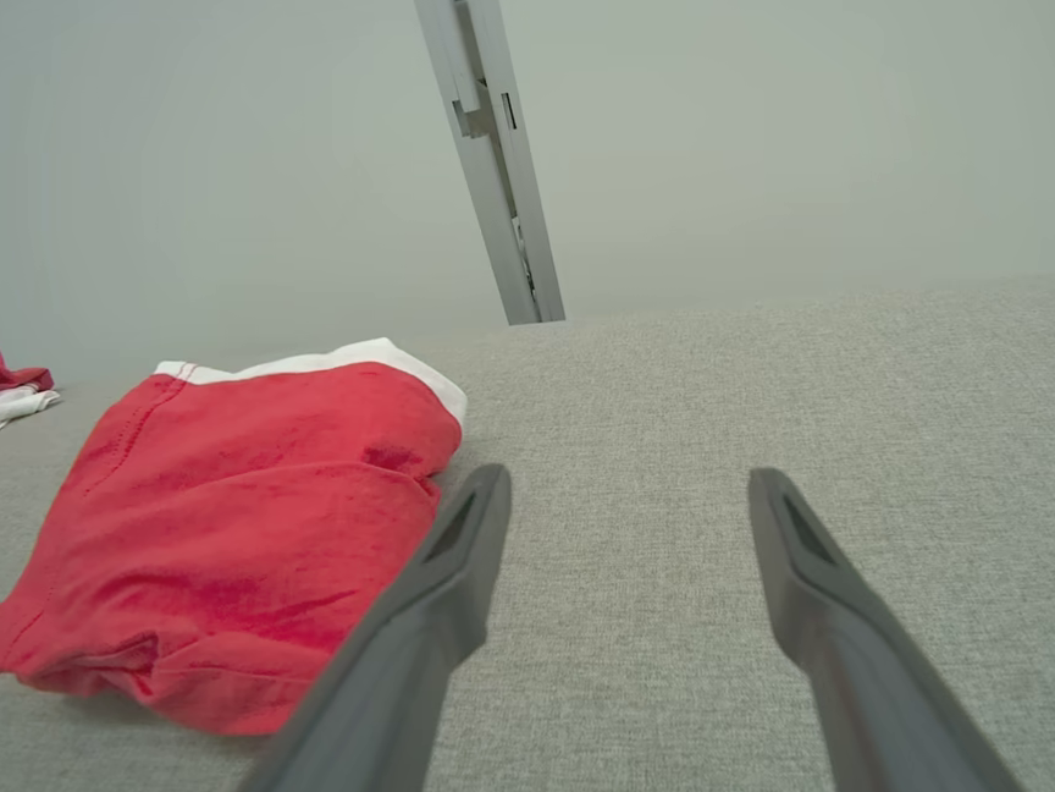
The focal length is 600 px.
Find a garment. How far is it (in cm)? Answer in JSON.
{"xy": [242, 517], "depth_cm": 21.2}
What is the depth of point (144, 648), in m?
0.179
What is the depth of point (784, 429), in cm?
28.3
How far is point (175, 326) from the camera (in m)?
0.824
